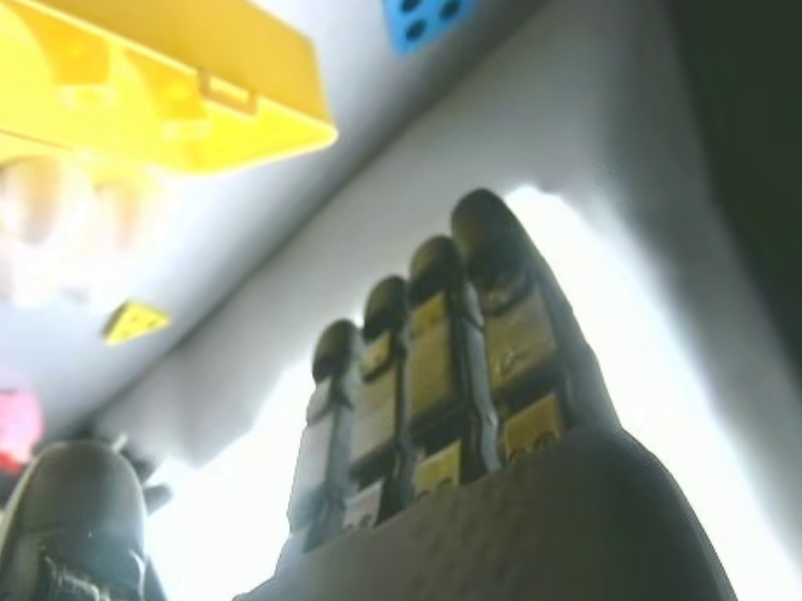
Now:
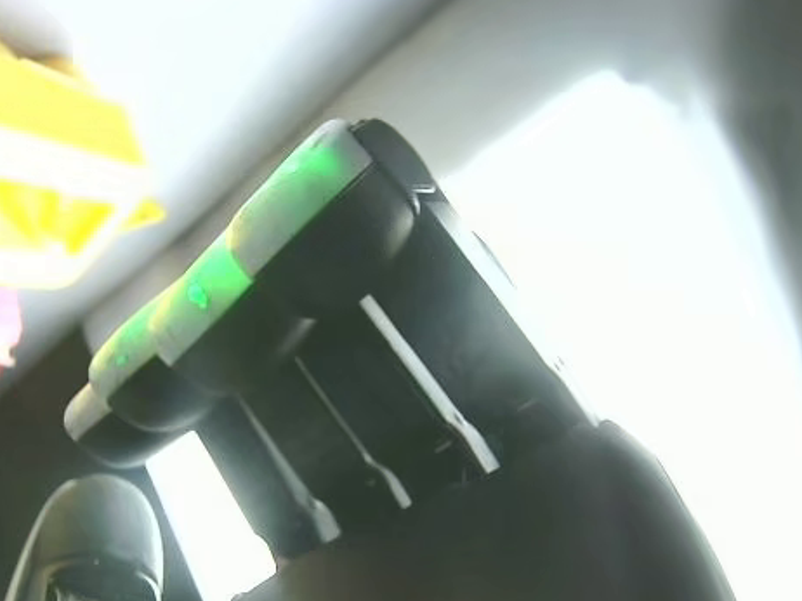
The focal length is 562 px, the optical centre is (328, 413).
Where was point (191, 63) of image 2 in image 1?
[188, 201]
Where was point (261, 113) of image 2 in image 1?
[248, 234]
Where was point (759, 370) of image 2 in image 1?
[691, 419]
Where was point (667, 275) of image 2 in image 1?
[600, 344]
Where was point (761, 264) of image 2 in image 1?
[676, 330]
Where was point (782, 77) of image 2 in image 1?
[671, 178]
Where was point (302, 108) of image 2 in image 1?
[283, 227]
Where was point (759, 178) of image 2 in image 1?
[663, 259]
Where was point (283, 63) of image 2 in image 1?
[264, 194]
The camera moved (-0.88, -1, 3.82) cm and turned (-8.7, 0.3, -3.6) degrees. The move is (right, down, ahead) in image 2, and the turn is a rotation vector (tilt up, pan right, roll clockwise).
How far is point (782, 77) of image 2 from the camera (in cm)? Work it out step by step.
Same point in image 1: (671, 178)
Lens distortion: too large to triangulate
Depth: about 24.7 cm
